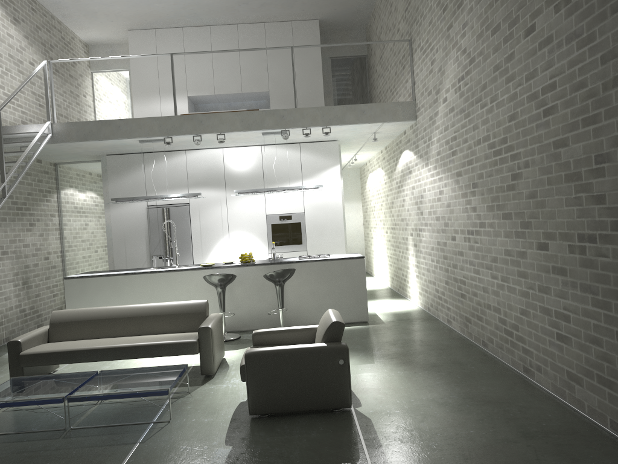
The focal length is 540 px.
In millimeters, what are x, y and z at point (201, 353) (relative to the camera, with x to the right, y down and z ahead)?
(-1105, 1254, 5519)

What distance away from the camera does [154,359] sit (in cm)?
648

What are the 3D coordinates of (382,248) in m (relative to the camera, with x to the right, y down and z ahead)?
(1.70, 0.37, 12.33)

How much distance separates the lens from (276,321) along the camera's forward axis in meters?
7.87

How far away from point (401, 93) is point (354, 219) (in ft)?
21.4

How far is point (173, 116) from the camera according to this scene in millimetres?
8186

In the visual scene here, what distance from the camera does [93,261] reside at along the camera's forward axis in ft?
33.8

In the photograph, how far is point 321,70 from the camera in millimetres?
11852

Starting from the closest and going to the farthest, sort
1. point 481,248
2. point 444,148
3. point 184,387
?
point 184,387
point 481,248
point 444,148

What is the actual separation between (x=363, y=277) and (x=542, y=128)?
410 centimetres

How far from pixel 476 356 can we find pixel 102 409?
3716 millimetres

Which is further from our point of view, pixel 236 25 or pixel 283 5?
pixel 236 25

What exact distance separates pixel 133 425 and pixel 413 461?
228 cm

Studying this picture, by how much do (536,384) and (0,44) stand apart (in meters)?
9.05

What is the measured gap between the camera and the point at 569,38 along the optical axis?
375 centimetres

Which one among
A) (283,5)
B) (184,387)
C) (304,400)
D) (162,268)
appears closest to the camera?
(304,400)

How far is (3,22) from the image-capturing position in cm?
873

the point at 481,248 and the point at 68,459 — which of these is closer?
the point at 68,459

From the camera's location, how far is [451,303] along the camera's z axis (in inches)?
279

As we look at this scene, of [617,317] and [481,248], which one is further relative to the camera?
[481,248]

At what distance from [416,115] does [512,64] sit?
3.60 metres

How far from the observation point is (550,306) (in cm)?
431

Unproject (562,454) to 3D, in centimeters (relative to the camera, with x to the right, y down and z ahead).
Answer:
(156, 137, 330)
